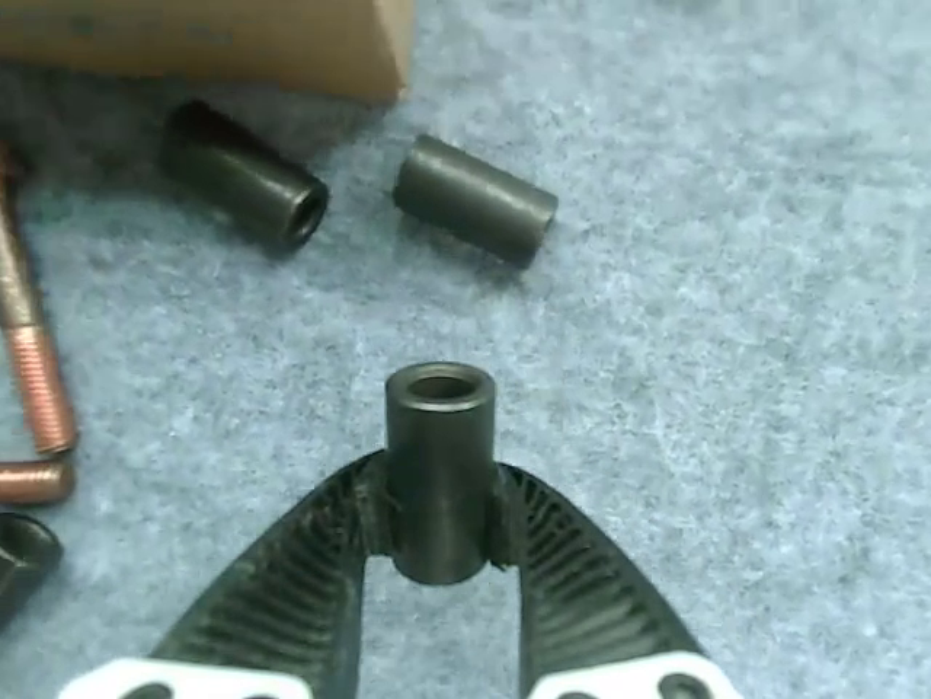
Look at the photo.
<question>What's the dark metal sleeve at <447, 188>'s width in m?</question>
<answer>0.017 metres</answer>
<question>Next: overall length of the dark metal sleeve at <447, 188>. Answer in m.</question>
<answer>0.035 metres</answer>
<question>Of the cardboard box at <338, 47> and the copper bolt at <31, 481>, which is a longer way from the camera?</question>
<answer>The copper bolt</answer>
<question>What is the depth value of the dark metal sleeve at <447, 188> in m?</question>
<answer>0.145 metres</answer>
